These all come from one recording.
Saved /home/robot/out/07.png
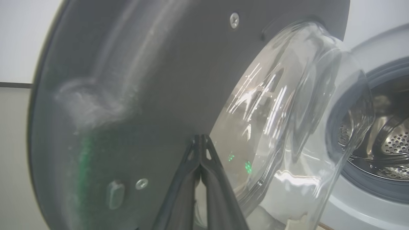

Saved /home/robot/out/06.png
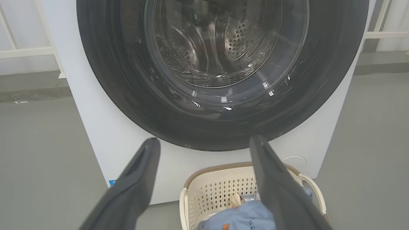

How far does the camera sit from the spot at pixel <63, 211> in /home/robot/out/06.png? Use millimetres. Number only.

622

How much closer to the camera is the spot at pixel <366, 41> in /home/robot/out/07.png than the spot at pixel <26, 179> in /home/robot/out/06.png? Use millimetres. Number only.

443

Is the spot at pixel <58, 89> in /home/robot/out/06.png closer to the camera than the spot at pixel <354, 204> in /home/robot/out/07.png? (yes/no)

No.

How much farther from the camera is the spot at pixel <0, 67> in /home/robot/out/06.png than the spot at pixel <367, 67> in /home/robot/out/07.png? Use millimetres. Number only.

762

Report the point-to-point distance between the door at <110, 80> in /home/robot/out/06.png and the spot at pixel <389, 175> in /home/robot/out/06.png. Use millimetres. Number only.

821

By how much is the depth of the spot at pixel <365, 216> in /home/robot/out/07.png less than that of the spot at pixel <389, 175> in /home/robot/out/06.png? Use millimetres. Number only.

307

